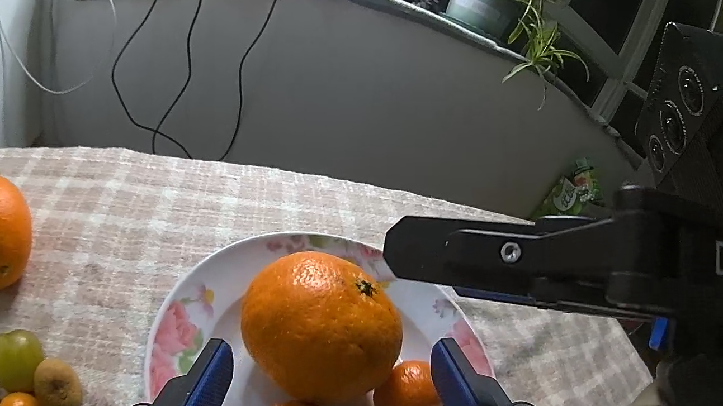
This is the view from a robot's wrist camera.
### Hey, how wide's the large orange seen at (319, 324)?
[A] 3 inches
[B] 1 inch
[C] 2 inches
[A]

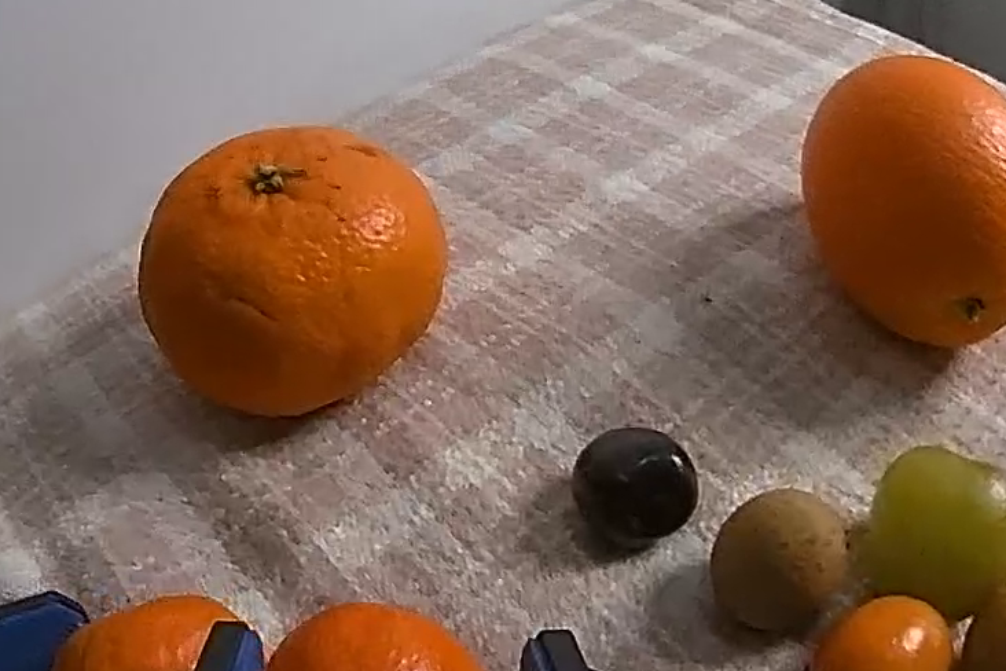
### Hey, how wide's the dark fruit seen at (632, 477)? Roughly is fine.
1 inch

